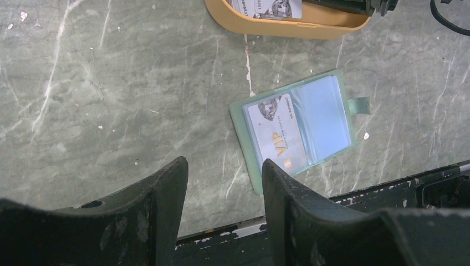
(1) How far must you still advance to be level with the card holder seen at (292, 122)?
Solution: 0.102 metres.
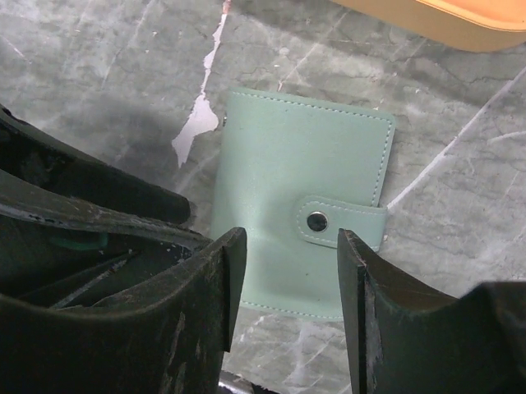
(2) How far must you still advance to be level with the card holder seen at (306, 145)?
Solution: 0.042 metres.
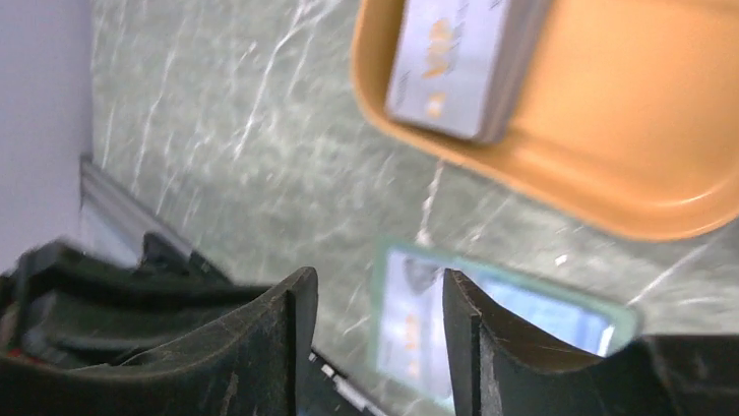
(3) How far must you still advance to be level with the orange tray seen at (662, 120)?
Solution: 0.074 metres.
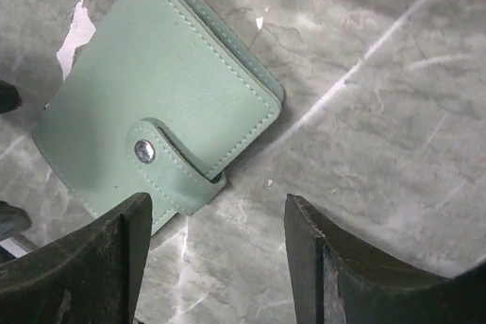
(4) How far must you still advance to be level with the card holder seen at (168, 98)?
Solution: 0.035 metres.
